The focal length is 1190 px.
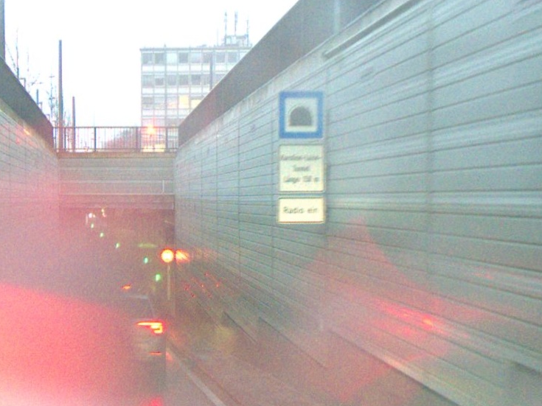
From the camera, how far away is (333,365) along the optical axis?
15084 mm

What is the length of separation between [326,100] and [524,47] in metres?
6.87

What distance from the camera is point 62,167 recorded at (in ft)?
163

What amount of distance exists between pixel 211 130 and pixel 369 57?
213 centimetres

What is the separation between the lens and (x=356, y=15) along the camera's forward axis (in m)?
15.2

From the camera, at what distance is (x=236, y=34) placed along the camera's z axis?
15147mm

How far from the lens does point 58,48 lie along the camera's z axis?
1491cm

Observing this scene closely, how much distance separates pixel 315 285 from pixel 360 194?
2.06 m

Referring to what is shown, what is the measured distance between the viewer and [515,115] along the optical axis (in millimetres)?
8647

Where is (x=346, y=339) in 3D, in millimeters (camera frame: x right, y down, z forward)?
(945, 1635, 15108)

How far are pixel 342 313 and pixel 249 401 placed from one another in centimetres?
157

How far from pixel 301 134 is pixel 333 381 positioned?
3.00 m

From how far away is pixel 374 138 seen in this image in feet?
42.6

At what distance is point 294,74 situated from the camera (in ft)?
61.7

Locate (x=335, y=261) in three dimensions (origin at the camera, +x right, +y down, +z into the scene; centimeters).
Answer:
(80, 72, 1521)

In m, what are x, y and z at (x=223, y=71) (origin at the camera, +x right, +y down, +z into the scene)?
(-0.60, -1.57, 15.12)

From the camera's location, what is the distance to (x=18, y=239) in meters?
26.2

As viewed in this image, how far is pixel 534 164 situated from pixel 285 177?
280 inches
